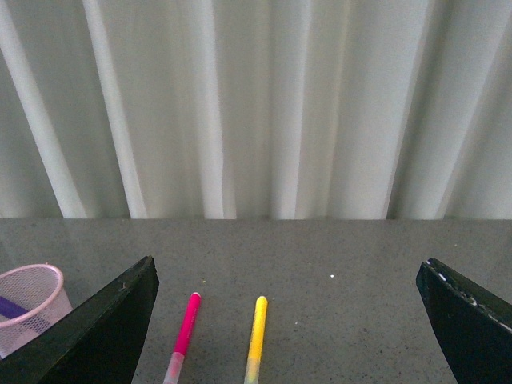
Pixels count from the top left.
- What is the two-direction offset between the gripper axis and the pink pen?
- Shift 10 cm to the left and 28 cm down.
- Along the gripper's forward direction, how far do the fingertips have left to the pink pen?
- The pink pen is 19 cm ahead.
